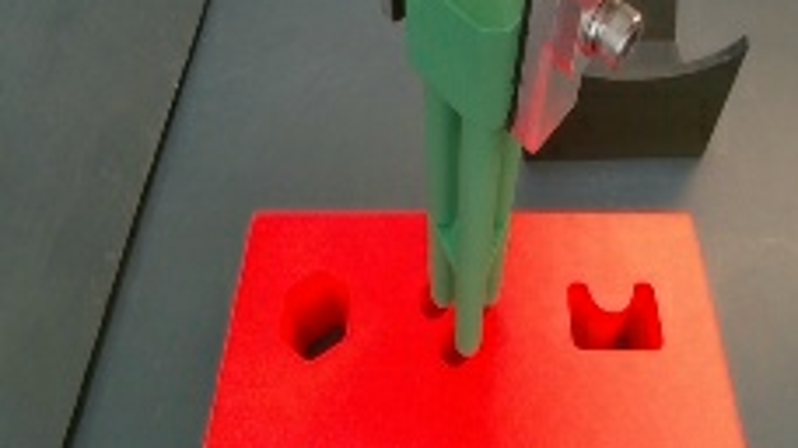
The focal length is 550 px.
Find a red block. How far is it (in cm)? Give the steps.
Position in the image: (596, 439)
Endpoints: (215, 407), (733, 407)
Apparent span = 733 - 215 = 518 px
Real span ≈ 22.6 cm
Depth = focal length * real span / apparent span = 550 * 22.6 / 518 = 24.0 cm
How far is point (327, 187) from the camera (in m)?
0.357
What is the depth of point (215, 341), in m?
0.310
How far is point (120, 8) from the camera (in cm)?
37.3
